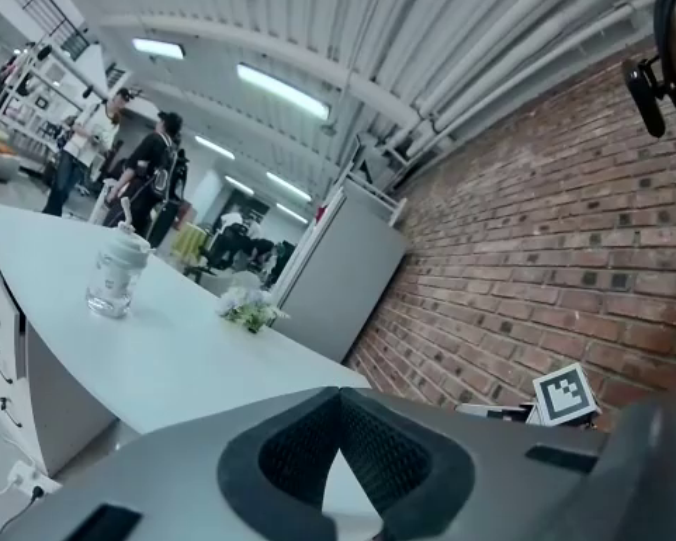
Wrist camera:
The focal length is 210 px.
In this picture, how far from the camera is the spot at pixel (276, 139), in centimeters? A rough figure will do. The spot at pixel (276, 139) sits about 342cm away.
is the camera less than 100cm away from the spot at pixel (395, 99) No
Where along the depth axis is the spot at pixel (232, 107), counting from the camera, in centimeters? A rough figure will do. That's 311cm.
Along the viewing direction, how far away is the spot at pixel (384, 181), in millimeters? About 2700mm from the camera.
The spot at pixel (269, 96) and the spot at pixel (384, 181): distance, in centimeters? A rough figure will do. Roughly 212cm.
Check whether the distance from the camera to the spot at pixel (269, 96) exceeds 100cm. Yes
